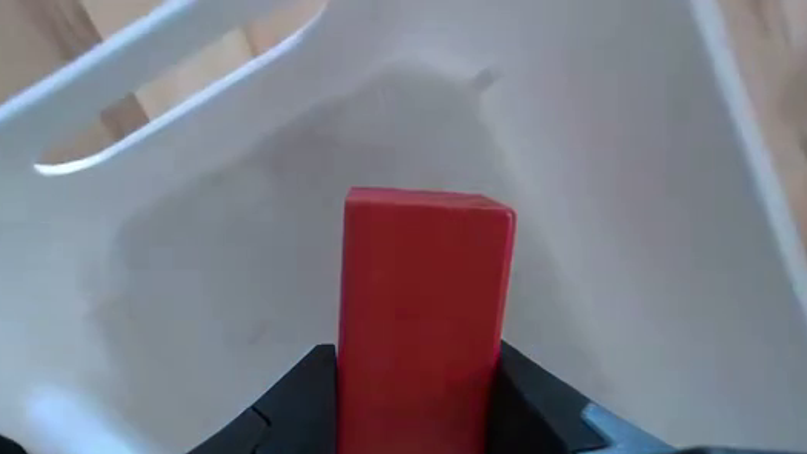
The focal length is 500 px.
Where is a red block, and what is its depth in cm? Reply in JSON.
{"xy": [423, 308], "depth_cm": 8.4}
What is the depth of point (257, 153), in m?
0.148
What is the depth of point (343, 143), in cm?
14.7
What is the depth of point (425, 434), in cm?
8.9
